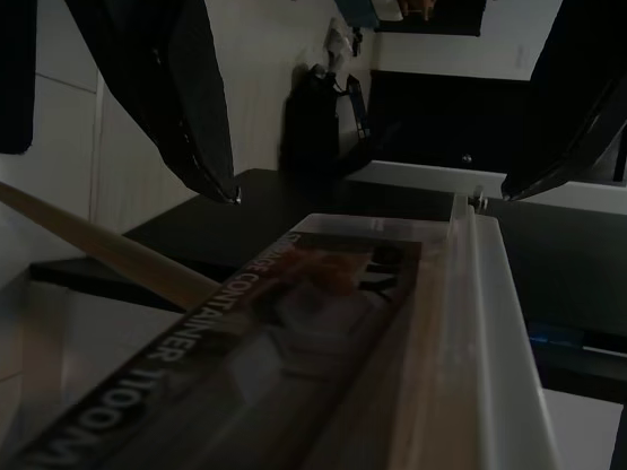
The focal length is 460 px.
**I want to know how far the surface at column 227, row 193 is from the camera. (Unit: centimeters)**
The depth of the surface at column 227, row 193 is 10.6 cm.

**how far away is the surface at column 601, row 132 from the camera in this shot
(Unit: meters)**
The camera is separated from the surface at column 601, row 132 by 0.078 m.

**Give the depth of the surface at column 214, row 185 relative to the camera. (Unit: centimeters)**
Seen from the camera, the surface at column 214, row 185 lies at a depth of 9.9 cm.

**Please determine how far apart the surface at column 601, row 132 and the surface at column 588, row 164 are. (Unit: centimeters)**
As the crow flies, the surface at column 601, row 132 to the surface at column 588, row 164 is 0.9 cm.

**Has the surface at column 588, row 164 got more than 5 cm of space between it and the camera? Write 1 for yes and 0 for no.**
1

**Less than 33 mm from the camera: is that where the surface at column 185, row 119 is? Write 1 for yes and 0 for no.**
0

